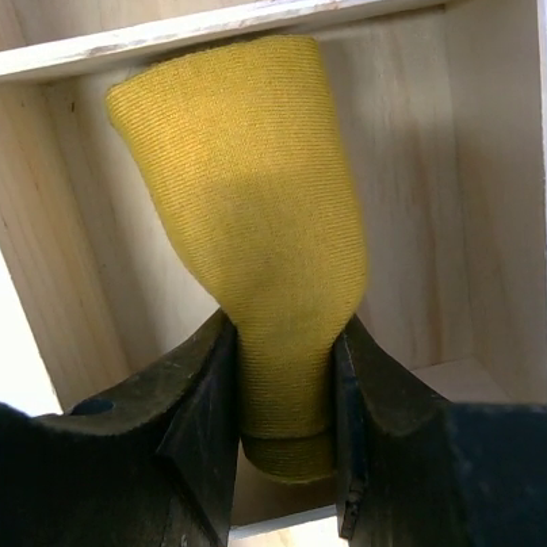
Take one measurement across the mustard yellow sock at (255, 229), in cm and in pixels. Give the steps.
Physical span ≈ 9.7 cm
Edges: (205, 52), (326, 475)
Apparent span = √((326 − 205)² + (475 − 52)²) = 440 px
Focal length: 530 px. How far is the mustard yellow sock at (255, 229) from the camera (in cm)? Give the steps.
Depth = focal length × physical span ÷ apparent span = 530 × 9.7 ÷ 440 = 11.7 cm
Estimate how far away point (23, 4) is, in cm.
12.6
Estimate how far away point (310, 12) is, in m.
0.091
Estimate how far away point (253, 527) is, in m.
0.124
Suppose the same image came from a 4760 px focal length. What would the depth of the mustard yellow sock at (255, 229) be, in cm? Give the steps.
Depth = focal length × physical span ÷ apparent span = 4760 × 9.7 ÷ 440 = 104.9 cm
